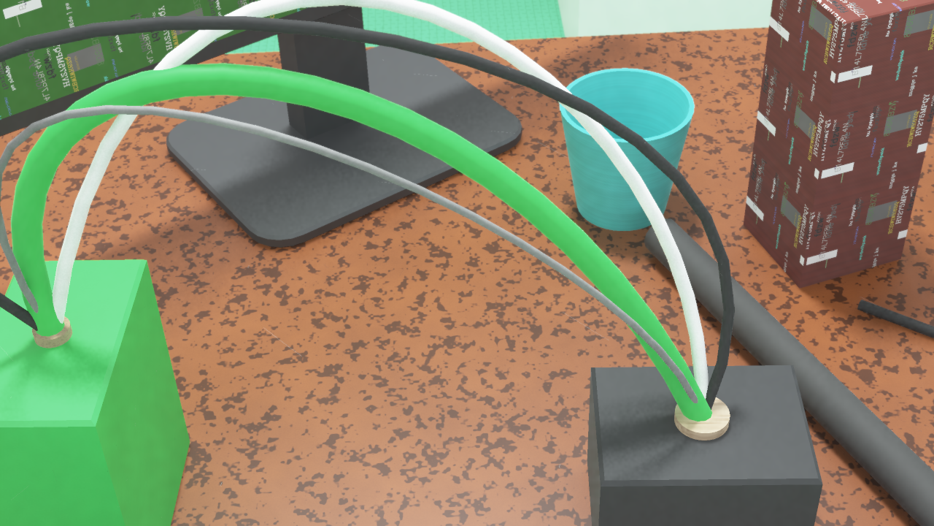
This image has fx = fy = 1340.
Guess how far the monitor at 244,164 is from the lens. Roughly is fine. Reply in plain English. The monitor at 244,164 lies at roughly 0.94 m from the camera.
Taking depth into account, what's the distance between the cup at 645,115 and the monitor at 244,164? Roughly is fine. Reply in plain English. Between the cup at 645,115 and the monitor at 244,164, the distance is 0.28 m.
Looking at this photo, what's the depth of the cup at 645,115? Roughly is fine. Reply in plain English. The camera is separated from the cup at 645,115 by 0.90 m.
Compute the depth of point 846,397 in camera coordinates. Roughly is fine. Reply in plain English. Judging by eye, point 846,397 is 0.73 m from the camera.
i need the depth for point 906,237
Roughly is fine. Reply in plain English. Point 906,237 sits 0.87 m from the camera.
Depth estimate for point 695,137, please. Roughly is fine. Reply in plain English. The camera sees point 695,137 at a depth of 0.96 m.
